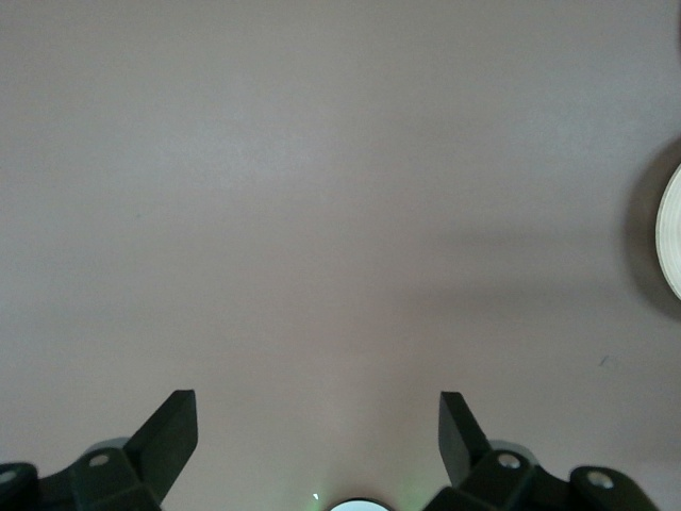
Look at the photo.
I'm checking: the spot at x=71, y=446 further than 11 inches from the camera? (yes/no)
Yes.

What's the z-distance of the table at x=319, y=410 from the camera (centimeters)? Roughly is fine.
67

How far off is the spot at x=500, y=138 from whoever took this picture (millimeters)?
582

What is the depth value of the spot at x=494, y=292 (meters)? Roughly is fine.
0.62

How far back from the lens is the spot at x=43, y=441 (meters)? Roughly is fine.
0.72

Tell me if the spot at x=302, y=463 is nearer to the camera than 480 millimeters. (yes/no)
No.

